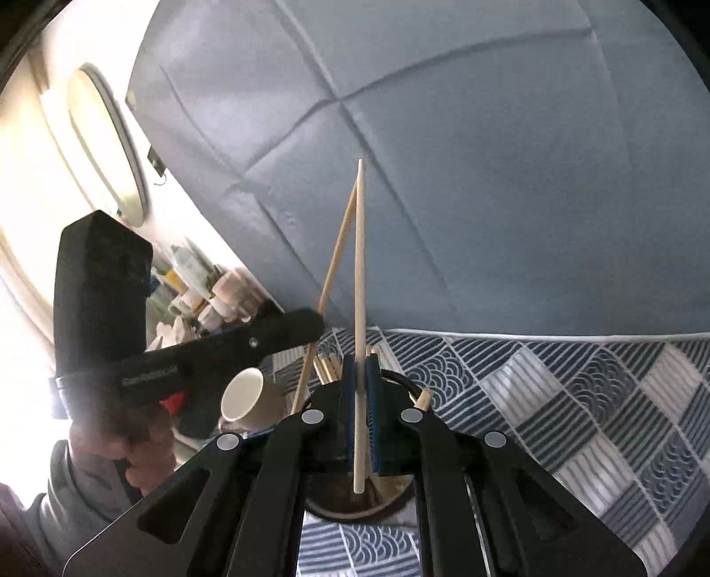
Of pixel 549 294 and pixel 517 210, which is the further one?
pixel 549 294

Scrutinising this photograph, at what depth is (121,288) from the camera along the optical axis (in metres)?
0.122

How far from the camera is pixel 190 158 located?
32.9cm

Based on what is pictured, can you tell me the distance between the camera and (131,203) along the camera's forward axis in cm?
54.1

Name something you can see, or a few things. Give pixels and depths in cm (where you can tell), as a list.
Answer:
- cream mug (246, 397)
- dark round holder (402, 504): 10.9 cm

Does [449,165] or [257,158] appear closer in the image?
[449,165]

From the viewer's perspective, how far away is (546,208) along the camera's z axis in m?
0.167

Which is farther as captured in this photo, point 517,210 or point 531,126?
point 517,210

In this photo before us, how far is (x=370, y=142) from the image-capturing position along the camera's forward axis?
0.202 m

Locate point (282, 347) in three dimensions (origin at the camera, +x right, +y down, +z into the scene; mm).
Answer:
(-38, 27, 137)

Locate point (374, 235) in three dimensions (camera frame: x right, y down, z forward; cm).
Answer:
(2.2, -6.3, 28.7)

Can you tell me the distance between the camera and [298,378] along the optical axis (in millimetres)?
454

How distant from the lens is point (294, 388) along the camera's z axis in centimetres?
44.1

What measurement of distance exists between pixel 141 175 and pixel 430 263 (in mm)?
653

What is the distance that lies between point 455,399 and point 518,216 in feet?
0.708

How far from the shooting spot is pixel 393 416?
8.2cm

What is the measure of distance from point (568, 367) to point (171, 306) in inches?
39.09

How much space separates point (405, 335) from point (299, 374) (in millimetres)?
199
